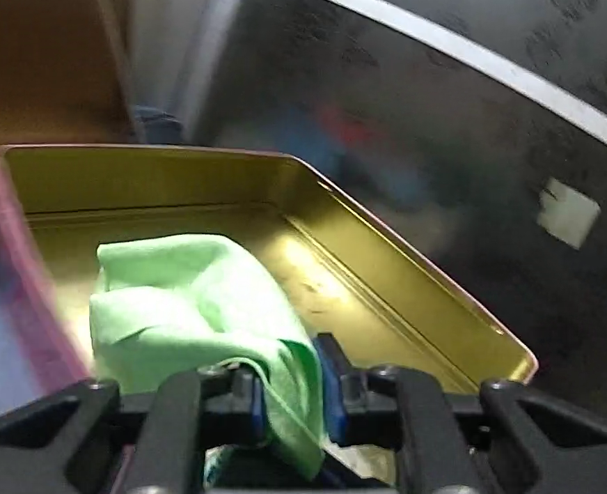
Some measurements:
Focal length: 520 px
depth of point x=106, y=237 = 0.37 m
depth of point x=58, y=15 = 0.44 m
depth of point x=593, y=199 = 0.45 m
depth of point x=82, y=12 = 0.46 m
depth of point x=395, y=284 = 0.46 m
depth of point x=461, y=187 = 0.53 m
